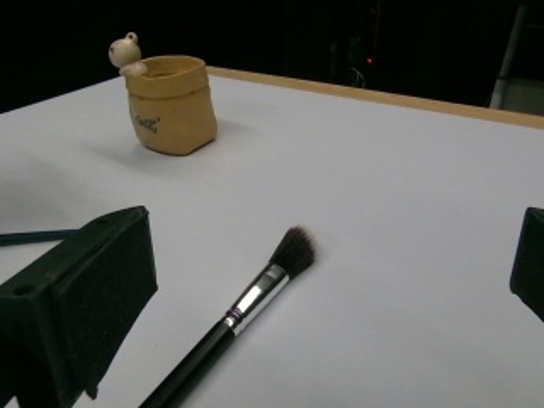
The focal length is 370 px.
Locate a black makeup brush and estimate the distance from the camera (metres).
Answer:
[267,283], 0.202 metres

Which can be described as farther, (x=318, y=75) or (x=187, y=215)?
(x=318, y=75)

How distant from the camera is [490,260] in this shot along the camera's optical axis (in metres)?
0.21

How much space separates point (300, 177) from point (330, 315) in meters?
0.14

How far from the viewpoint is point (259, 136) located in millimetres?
387

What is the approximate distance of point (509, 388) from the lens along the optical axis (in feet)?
0.50

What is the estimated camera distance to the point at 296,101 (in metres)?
0.47

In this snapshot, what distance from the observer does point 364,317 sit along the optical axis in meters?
0.19

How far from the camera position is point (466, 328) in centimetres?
17.8

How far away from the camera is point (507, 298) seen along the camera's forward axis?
19.0 centimetres

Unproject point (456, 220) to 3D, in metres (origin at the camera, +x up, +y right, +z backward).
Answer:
(-0.011, 0.129, -0.248)

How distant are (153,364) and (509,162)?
31.1 centimetres

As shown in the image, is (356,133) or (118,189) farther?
(356,133)

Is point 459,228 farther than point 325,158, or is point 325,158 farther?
point 325,158

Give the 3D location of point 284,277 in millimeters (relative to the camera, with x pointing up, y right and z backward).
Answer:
(-42, 8, -208)

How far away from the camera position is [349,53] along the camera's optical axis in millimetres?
1911

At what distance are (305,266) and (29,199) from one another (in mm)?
247

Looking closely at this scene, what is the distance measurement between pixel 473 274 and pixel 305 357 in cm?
11.0

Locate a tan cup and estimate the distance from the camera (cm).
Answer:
(170,106), 33.8 cm
